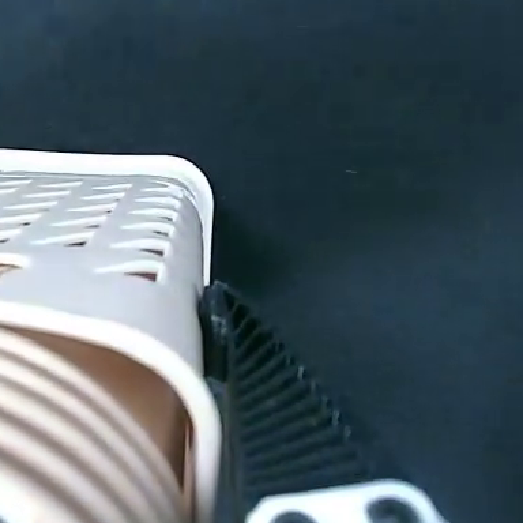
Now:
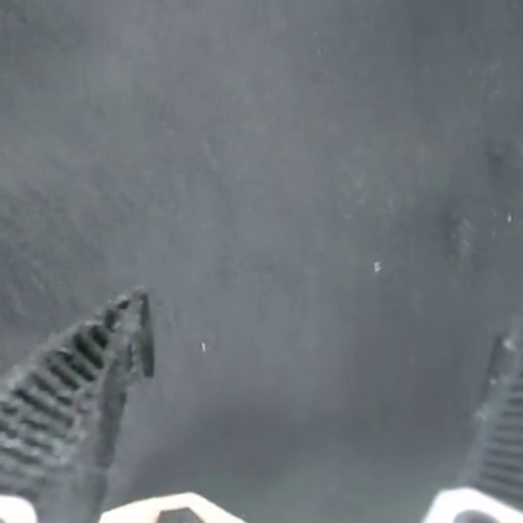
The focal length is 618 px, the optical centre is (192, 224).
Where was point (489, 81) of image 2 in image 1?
out of view
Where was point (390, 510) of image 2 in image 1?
out of view
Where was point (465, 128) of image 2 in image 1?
out of view
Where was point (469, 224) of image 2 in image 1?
out of view
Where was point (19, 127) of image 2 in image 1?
[380, 259]
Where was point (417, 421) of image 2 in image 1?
out of view
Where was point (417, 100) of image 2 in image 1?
out of view
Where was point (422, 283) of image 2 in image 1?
out of view
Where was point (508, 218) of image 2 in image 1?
out of view
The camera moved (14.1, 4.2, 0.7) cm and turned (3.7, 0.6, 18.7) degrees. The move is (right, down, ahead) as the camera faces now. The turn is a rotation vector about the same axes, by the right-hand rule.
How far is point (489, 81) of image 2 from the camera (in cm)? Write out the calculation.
In image 1: out of view, so can't triangulate
Depth ≈ 24.1 cm
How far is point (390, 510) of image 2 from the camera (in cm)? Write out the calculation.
In image 1: out of view, so can't triangulate
Depth ≈ 27.9 cm
